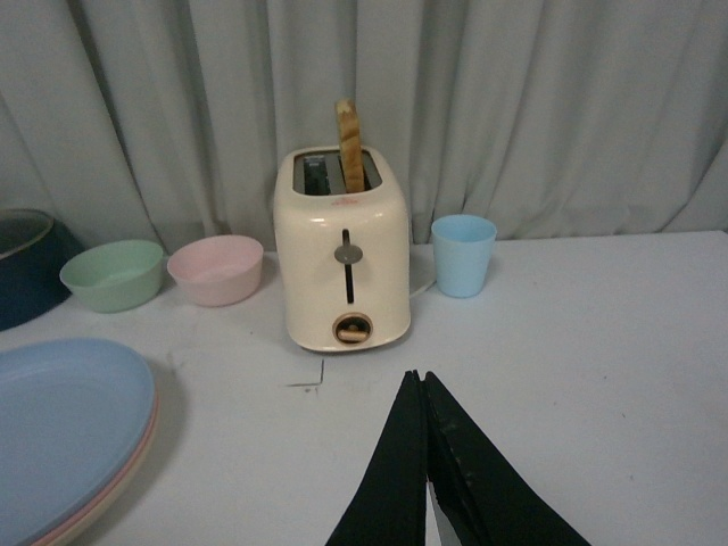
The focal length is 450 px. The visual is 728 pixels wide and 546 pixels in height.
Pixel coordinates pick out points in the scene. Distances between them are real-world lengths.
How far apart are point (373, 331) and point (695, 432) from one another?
29.3 centimetres

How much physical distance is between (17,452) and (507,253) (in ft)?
1.975

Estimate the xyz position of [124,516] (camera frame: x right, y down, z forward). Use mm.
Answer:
(-177, 176, 330)

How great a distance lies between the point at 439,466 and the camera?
7.3cm

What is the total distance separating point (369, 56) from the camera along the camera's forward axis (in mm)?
501

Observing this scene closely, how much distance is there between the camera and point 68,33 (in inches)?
18.76

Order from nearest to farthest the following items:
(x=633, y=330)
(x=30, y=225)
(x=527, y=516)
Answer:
(x=527, y=516) < (x=633, y=330) < (x=30, y=225)

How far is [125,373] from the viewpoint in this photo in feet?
1.419

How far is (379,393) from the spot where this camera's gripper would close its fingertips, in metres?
0.340

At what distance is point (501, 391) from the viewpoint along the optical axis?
43.0cm

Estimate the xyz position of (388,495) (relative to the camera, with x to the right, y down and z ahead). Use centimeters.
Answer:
(0.3, 3.2, 6.6)

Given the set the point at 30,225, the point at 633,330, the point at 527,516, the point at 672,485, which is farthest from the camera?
the point at 30,225

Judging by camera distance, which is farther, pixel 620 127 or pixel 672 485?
pixel 620 127

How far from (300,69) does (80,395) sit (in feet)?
1.361

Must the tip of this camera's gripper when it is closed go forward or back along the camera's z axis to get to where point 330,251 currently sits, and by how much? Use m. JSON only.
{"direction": "forward", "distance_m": 0.306}

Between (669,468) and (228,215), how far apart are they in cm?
55.5

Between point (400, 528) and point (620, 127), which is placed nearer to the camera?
point (400, 528)

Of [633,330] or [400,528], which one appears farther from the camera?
[633,330]

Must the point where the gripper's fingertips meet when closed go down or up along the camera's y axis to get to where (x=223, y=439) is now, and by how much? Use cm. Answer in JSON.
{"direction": "down", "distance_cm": 11.6}

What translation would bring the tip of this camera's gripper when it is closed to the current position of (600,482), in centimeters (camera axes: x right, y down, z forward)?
(17.4, 13.5, 24.6)

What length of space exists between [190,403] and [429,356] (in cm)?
23.9

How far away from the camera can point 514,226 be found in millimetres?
668

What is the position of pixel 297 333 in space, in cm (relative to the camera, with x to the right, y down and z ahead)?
(-6.9, 5.7, 46.6)

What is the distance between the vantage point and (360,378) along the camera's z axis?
448mm

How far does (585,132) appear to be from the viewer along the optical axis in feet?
1.872

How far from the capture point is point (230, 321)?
536 mm

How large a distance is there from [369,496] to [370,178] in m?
0.421
